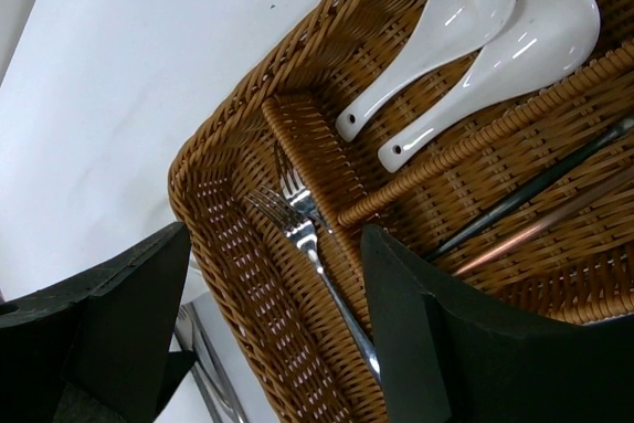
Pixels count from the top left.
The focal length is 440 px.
Query: If the photo were flipped horizontally, which side would the spoon at (468, 9) be on, left or right?
Result: left
Query: In the camera's view, would moving the gripper a little to the right bring it sideways nearer to the spoon at (468, 9)?
Result: yes
